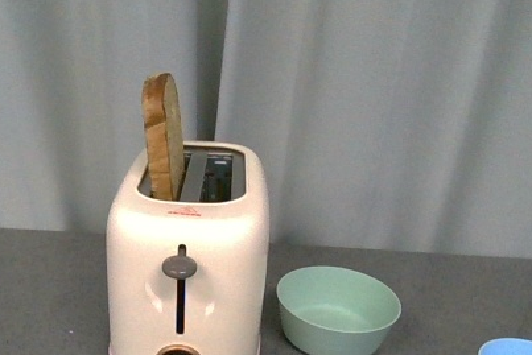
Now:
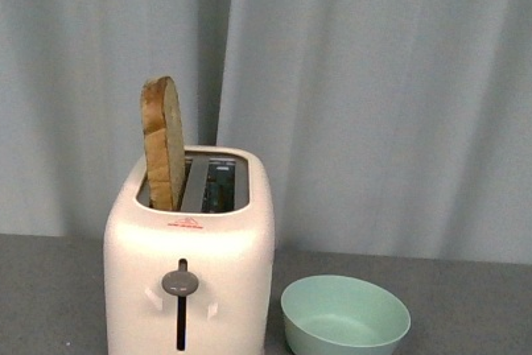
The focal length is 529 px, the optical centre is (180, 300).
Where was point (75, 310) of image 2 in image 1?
[78, 300]
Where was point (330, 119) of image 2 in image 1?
[325, 116]
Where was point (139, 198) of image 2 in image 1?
[140, 189]
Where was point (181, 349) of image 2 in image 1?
[180, 332]
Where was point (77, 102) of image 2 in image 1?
[79, 99]
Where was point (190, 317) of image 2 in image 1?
[189, 301]
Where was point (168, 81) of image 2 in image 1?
[168, 77]
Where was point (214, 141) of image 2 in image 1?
[212, 136]
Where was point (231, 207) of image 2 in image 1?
[228, 198]
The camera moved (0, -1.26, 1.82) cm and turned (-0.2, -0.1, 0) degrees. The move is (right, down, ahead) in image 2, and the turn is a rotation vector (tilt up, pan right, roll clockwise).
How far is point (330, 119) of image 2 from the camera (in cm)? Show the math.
In image 1: (325, 116)
Lens distortion: small
Without the rotation = (325, 116) rotated by (0.2, 0.1, 0) degrees = (326, 114)
Shift in y = 114 - 119 = -5 px, too small to triangulate
Depth by eye: about 60.9 cm
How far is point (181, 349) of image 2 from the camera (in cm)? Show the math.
In image 1: (180, 332)
Lens distortion: small
Without the rotation = (180, 332) rotated by (0.2, 0.1, 0) degrees = (181, 330)
Shift in y = 330 - 349 = -19 px
Pixels from centre = 330 - 300 = 30 px
Depth = (focal length * move down - pixels from centre * move ahead) / shift = (529 * (-1.26) - 30 * 1.82) / (-19) = (-666.54 - 54.6) / (-19) = -721.14 / (-19) = 38.0 cm
